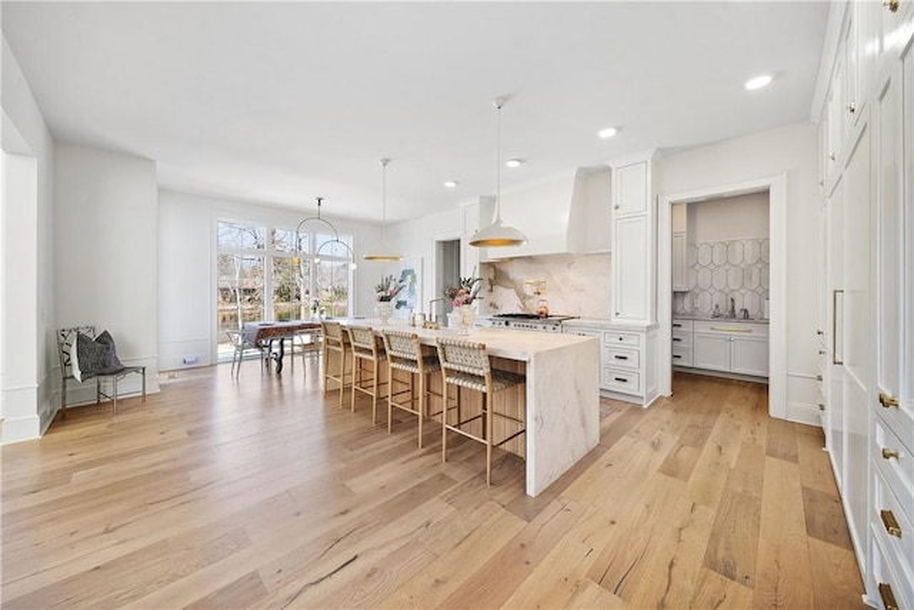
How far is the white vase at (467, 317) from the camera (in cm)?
303.6
